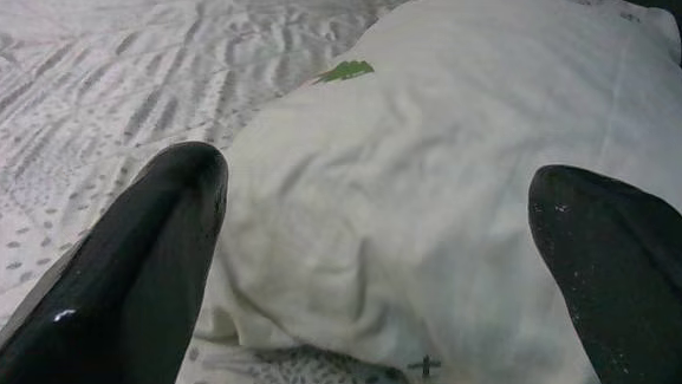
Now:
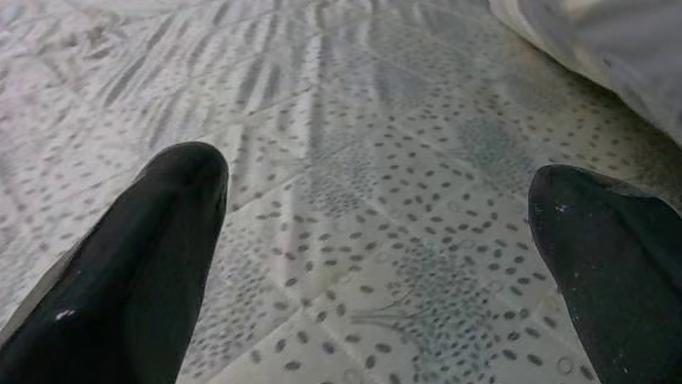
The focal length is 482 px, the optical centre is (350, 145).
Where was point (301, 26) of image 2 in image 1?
[209, 61]
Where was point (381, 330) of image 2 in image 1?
[233, 376]
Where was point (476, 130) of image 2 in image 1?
hidden
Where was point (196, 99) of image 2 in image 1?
[80, 129]
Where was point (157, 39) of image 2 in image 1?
[50, 65]
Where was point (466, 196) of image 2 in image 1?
hidden
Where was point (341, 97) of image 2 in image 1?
[235, 132]
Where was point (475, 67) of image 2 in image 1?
hidden
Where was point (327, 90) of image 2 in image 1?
[223, 125]
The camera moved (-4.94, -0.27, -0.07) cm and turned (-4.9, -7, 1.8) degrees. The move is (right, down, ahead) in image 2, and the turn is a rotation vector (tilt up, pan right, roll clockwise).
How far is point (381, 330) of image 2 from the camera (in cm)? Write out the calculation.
Same point in image 1: (233, 376)
Lens distortion: small
With the camera's turn undone = (233, 376) rotated by (4.9, 7, -1.8) degrees = (303, 326)
Shift in x = 303 - 381 = -78 px
Pixels from centre = 303 - 350 = -47 px
Depth = (focal length * move right - pixels from centre * move ahead) / shift = (482 * (-4.94) - (-47) * (-0.07)) / (-78) = (-2381.08 - 3.29) / (-78) = -2384.37 / (-78) = 30.6 cm
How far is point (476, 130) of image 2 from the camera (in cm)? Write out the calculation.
Same point in image 1: hidden, so can't triangulate
Depth ≈ 48.0 cm
